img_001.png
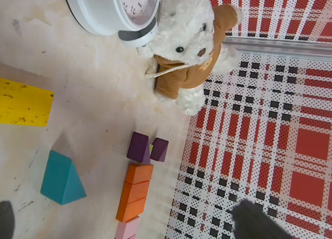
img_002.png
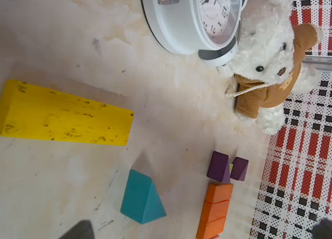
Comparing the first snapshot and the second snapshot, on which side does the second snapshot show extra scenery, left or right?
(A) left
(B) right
A

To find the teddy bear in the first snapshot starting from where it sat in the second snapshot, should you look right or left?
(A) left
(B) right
A

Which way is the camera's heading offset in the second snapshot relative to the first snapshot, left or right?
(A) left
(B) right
A

